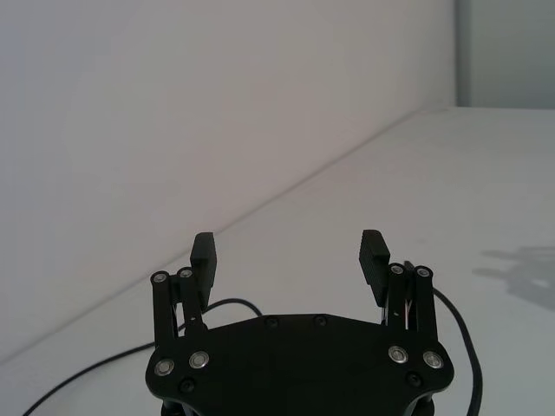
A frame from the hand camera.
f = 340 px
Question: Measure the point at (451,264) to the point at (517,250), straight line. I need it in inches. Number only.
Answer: 2.5

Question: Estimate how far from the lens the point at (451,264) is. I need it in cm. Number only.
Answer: 36.4

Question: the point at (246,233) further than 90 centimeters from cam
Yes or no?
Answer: no

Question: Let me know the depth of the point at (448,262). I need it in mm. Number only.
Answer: 367

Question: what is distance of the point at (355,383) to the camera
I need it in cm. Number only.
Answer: 9.5

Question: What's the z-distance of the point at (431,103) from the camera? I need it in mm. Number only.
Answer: 845

